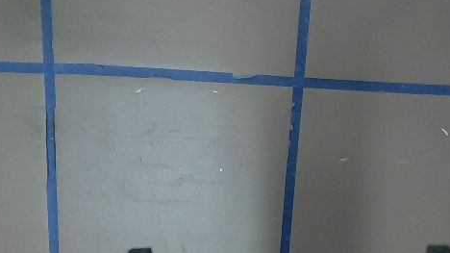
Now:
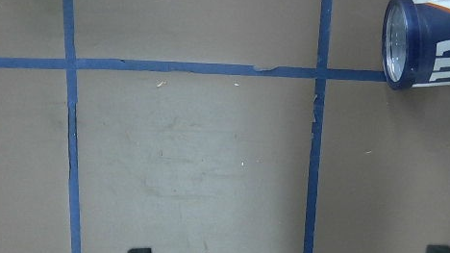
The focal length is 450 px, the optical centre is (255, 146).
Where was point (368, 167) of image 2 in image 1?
[343, 174]
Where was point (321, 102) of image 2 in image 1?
[298, 110]
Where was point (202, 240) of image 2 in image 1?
[180, 244]
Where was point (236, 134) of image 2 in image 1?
[214, 140]
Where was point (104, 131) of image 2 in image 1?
[82, 136]
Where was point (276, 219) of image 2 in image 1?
[253, 224]
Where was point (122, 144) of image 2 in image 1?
[101, 149]
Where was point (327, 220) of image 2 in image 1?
[303, 225]
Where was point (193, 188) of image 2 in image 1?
[172, 193]
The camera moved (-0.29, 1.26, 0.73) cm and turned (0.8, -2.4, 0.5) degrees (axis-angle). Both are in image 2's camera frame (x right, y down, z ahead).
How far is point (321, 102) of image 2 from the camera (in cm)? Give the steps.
In image 1: (298, 110)
Lens distortion: small
With the camera's turn undone = (298, 110) rotated by (-0.8, 2.4, -0.5) degrees = (317, 116)
Shift in y = 116 − 102 = 14 px
Pixels from centre = 116 − 146 = -30 px
Depth = (focal length × move down − pixels from centre × move ahead) / shift = (450 × 1.26 − (-30) × 0.73) / 14 = (567 − (-21.9)) / 14 = 588.9 / 14 = 42.1 cm
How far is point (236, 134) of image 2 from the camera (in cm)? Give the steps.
In image 1: (214, 140)
Lens distortion: small
With the camera's turn undone = (214, 140) rotated by (-0.8, 2.4, -0.5) degrees = (233, 147)
Shift in y = 147 − 134 = 13 px
Pixels from centre = 147 − 146 = 1 px
Depth = (focal length × move down − pixels from centre × move ahead) / shift = (450 × 1.26 − 1 × 0.73) / 13 = (567 − 0.73) / 13 = 566.27 / 13 = 43.6 cm
